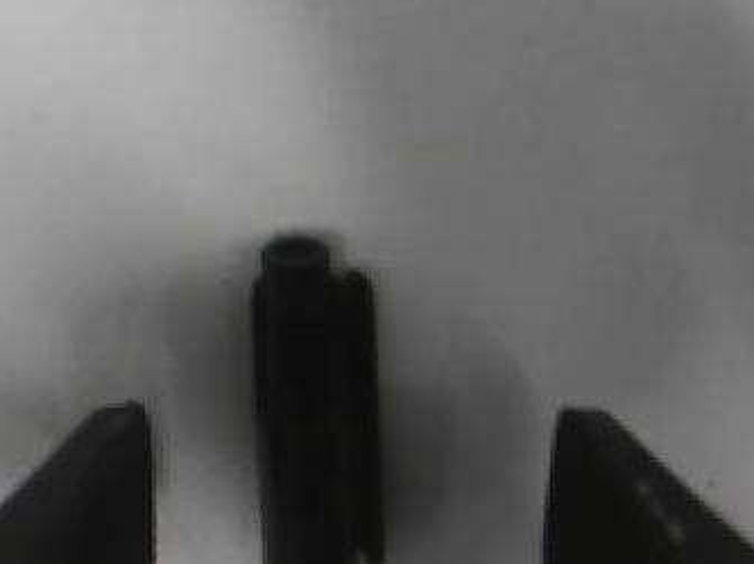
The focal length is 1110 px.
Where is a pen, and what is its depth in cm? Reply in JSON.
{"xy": [315, 374], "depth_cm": 11.9}
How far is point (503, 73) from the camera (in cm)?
11.5
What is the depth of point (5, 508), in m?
0.095
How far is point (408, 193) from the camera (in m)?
0.120
